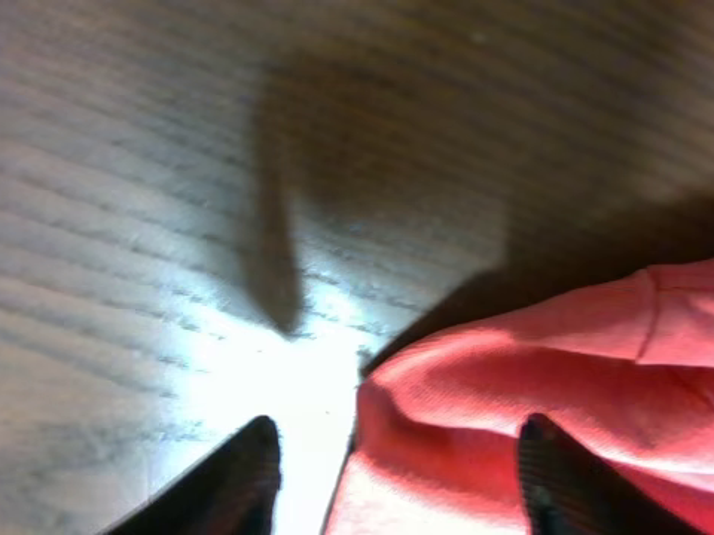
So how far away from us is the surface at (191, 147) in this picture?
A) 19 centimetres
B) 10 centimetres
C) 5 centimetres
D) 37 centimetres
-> B) 10 centimetres
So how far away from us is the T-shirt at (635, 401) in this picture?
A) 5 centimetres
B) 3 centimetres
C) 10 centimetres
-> C) 10 centimetres
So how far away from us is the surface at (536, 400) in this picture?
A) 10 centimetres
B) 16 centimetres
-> A) 10 centimetres
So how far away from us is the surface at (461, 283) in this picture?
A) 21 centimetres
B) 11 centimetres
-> B) 11 centimetres
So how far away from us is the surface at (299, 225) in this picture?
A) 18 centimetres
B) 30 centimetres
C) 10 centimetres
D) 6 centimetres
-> C) 10 centimetres
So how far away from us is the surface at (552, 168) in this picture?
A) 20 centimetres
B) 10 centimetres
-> B) 10 centimetres
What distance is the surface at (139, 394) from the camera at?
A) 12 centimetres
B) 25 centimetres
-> A) 12 centimetres
